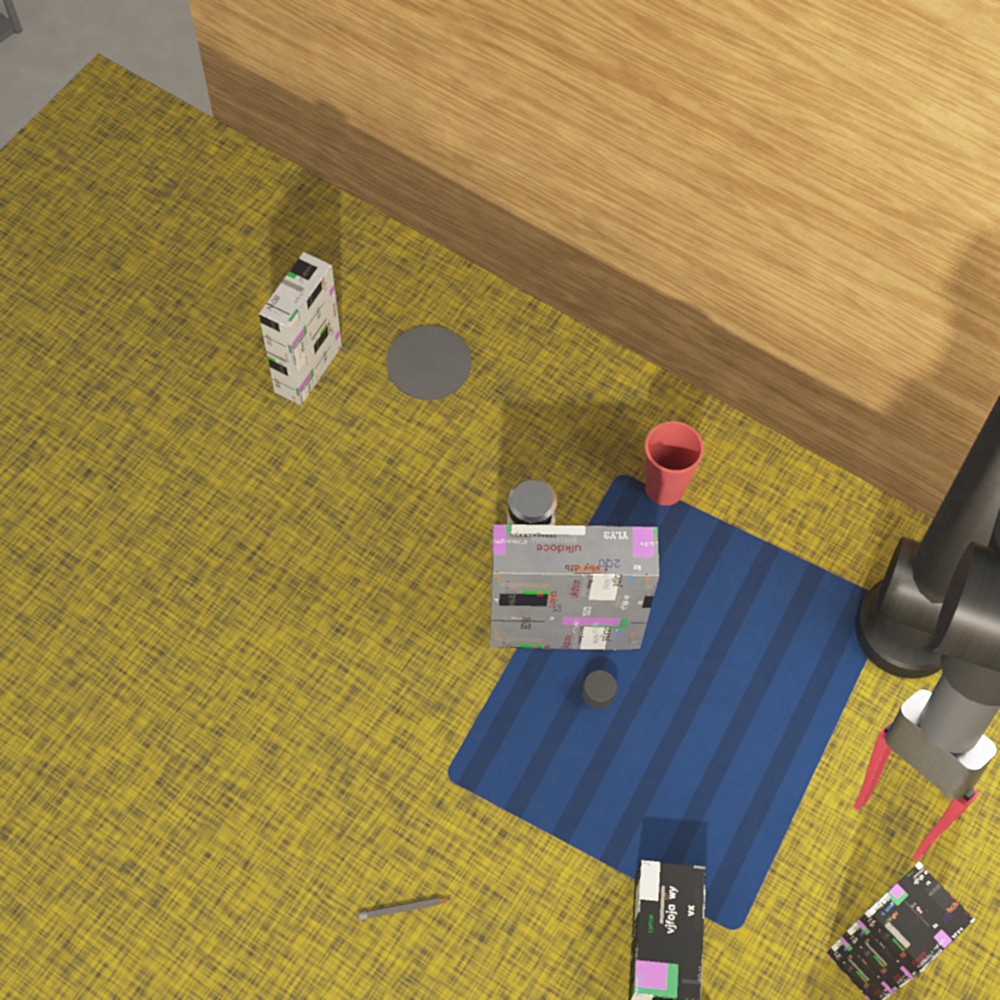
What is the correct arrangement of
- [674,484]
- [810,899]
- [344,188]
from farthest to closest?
[344,188] → [674,484] → [810,899]

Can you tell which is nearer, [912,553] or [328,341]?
[912,553]

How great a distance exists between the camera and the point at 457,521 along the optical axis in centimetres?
191.3

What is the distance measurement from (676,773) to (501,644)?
24.0 centimetres

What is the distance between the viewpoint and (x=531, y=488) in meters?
1.784

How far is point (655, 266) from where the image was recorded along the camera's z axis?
221.0 centimetres

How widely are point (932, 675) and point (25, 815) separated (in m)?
1.008

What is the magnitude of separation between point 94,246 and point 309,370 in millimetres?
357

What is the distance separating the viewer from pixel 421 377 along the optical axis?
1995mm

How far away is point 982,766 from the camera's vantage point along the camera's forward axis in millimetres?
1344

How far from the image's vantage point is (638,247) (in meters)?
2.198

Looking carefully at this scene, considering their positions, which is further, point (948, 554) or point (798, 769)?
point (798, 769)

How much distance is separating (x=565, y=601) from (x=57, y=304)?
779mm

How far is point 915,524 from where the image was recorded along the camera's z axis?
1.923 meters

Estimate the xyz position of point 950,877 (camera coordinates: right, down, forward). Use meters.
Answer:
(0.479, 0.401, 1.737)

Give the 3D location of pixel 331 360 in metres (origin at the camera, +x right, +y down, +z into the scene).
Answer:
(-0.207, -0.171, 2.005)

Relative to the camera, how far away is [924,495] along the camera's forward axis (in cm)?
226.8

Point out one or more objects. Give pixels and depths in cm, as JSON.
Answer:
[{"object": "box", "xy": [900, 934], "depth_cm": 151.1}]
